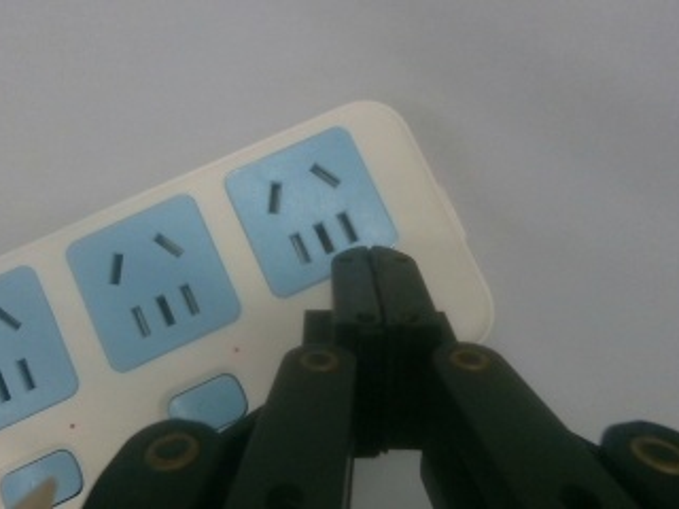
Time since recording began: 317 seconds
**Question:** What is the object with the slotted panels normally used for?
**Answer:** It is normally used to supply electricity to several plugged-in devices from one outlet.

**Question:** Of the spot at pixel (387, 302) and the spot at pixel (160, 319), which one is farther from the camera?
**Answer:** the spot at pixel (160, 319)

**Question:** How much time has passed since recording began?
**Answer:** 317 seconds have passed since recording began.

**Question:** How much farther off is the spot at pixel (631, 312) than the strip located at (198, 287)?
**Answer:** 3.6 centimeters

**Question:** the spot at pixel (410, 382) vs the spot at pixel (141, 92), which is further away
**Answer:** the spot at pixel (141, 92)

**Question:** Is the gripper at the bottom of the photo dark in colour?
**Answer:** Yes, the gripper is dark in colour.

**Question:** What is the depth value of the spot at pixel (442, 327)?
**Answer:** 7.9 centimeters

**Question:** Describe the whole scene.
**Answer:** A white power strip with blue socket panels and blue buttons lies at an angle on a plain pale grey surface. A dark gripper with its fingers closed together reaches in from the bottom, in front of part of the strip.

